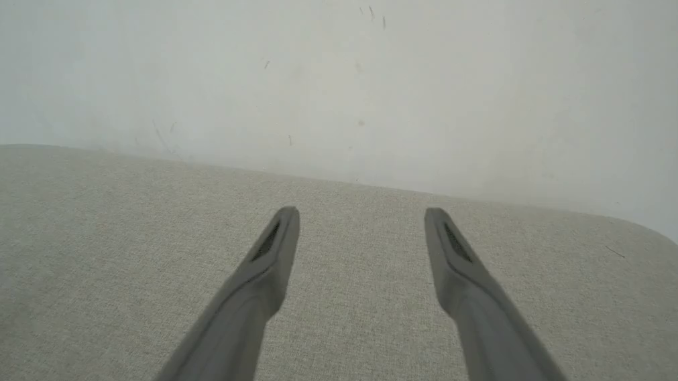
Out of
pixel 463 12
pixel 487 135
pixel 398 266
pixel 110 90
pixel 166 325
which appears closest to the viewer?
pixel 166 325

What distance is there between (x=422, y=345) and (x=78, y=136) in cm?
79.8

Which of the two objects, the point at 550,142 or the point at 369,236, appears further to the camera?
the point at 550,142

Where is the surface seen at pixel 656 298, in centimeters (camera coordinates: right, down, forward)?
(30.6, 10.6, 29.4)

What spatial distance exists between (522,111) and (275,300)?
19.74 inches

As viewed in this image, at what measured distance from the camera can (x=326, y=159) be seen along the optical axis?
0.596 meters

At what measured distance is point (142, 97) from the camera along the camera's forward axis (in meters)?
0.617

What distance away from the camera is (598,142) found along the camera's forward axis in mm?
465

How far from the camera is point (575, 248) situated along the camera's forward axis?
0.352 meters

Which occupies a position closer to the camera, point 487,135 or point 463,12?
point 463,12

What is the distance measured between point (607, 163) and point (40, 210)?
75.7 cm

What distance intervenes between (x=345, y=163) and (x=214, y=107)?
0.818 feet

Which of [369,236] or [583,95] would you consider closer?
[369,236]

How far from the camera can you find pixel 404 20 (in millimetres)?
438

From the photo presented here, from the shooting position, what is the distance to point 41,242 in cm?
33.1

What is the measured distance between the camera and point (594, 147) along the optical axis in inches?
18.55

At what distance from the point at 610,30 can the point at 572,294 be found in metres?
0.344

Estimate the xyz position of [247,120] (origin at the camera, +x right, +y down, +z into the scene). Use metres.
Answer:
(-0.161, -0.124, 0.591)

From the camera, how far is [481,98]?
472mm

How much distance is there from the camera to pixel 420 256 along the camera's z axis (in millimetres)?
325

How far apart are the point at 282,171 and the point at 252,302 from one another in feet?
1.856

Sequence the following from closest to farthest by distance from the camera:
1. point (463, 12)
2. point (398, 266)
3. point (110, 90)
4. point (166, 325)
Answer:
1. point (166, 325)
2. point (398, 266)
3. point (463, 12)
4. point (110, 90)

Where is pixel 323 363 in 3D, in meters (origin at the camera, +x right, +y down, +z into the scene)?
(-0.010, 0.119, 0.233)
